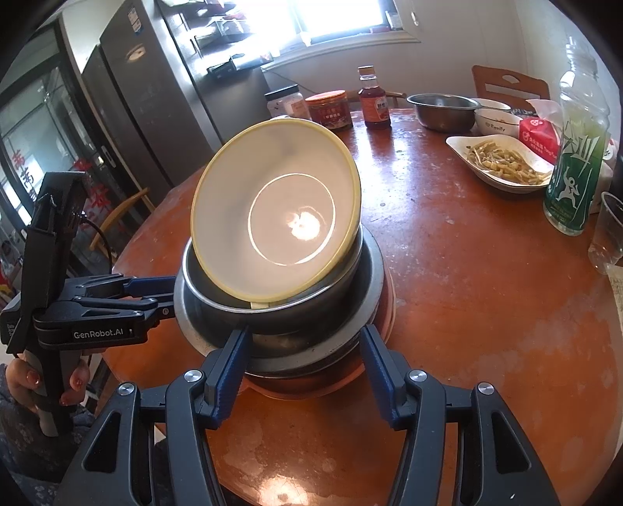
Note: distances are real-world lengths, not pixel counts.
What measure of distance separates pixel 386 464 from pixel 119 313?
0.626 ft

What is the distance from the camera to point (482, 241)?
7.70 inches

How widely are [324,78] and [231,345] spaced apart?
147.1 cm

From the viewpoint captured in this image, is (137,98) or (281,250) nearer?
(281,250)

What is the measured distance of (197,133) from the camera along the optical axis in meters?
0.861

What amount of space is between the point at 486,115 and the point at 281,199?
0.472 metres

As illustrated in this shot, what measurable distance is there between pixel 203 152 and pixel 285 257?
1.053 meters

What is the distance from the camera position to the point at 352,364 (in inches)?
5.22

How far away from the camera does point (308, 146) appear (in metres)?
0.138

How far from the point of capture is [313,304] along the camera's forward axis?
11.7cm

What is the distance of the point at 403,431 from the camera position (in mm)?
121

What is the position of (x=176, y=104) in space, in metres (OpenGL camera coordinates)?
(-0.571, 0.703, -0.755)

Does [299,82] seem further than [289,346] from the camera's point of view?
Yes

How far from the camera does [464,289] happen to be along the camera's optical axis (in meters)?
0.173

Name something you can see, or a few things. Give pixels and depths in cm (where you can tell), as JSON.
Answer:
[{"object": "green bottle", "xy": [576, 156]}, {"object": "plastic cup", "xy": [609, 234]}, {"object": "white bowl", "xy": [497, 119]}, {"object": "yellow bowl", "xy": [273, 210], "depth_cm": 16.5}]

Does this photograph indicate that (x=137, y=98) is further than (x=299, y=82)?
No

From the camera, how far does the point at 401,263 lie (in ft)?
0.695

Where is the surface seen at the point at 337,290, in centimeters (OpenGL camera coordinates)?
(1.5, -1.3, -12.4)
